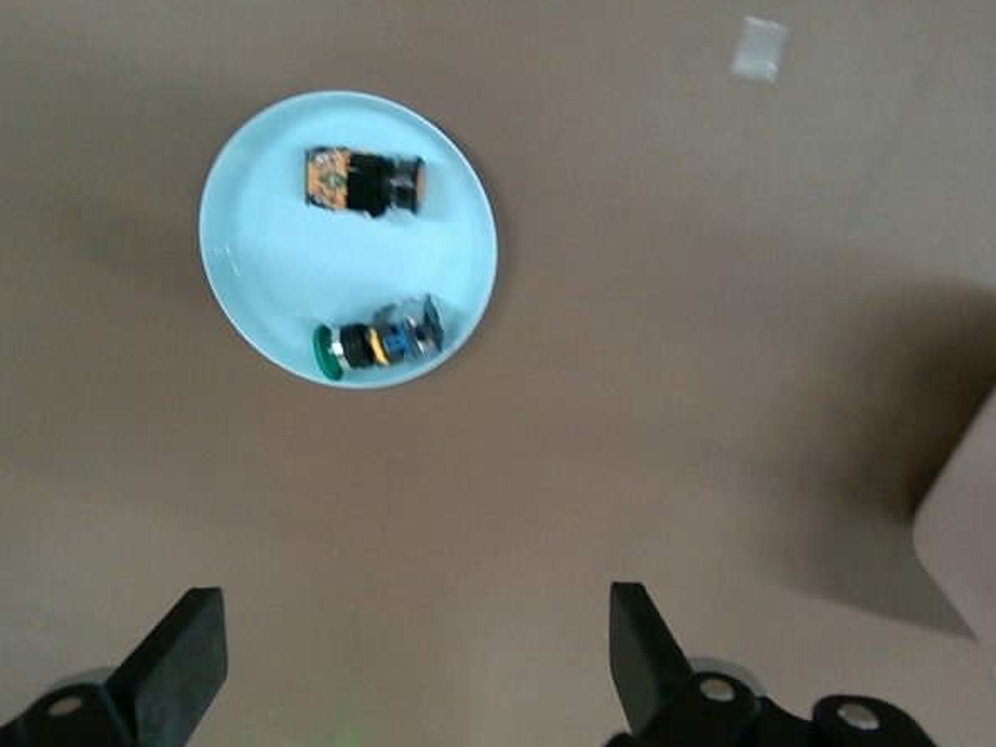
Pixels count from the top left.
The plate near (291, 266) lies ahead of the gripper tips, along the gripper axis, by 271 mm.
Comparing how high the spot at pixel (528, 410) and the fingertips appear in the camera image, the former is higher.
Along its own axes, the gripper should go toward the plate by 102 mm left and 94 mm up.
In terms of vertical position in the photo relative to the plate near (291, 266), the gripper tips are further down.
